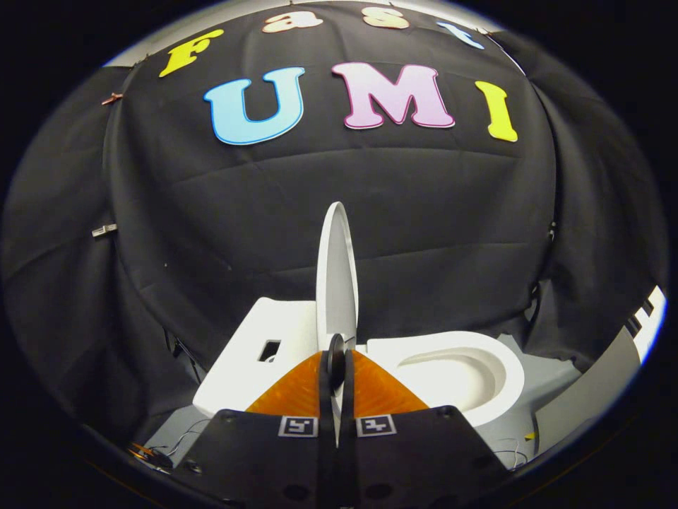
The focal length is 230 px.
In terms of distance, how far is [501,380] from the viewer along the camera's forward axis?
37.6 cm

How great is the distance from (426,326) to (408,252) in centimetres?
46.0

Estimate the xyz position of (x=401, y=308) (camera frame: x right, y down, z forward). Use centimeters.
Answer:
(25.5, 25.2, 88.1)

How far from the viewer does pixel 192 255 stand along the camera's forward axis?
0.733 m

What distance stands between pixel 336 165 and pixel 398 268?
0.454m

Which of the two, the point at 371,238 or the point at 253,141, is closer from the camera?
the point at 253,141

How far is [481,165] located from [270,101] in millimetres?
735

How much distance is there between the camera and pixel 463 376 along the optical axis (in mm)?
509

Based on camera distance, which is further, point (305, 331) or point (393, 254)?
point (393, 254)

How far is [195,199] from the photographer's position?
2.060 ft

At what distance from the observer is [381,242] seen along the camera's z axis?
0.742 m

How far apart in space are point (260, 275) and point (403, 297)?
1.807 ft

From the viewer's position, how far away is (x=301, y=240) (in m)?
0.722

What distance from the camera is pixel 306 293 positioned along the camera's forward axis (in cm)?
81.9

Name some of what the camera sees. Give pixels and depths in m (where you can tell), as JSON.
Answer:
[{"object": "open bowl", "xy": [486, 367], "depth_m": 0.470}, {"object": "tank", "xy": [254, 339], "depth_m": 0.431}, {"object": "toilet lid", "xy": [336, 272]}]

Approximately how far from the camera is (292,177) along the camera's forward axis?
2.069ft

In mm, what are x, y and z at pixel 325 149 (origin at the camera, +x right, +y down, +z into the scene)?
(-38, -352, 600)

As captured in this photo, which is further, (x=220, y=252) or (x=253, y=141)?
(x=220, y=252)
